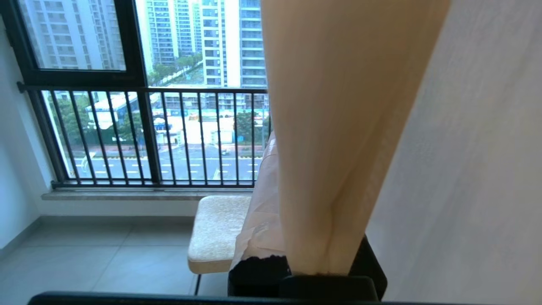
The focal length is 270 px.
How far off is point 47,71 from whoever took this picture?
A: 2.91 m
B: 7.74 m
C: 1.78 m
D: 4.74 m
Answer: C
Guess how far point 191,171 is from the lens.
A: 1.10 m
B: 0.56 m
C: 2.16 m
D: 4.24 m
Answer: C
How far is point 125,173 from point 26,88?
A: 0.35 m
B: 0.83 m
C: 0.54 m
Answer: B
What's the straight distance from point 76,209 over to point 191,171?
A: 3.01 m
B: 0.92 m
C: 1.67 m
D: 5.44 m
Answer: B
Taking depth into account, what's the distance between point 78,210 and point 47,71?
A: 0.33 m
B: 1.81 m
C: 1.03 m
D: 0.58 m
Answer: C
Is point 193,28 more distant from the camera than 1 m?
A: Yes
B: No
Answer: A
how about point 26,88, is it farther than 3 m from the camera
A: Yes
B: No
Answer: B
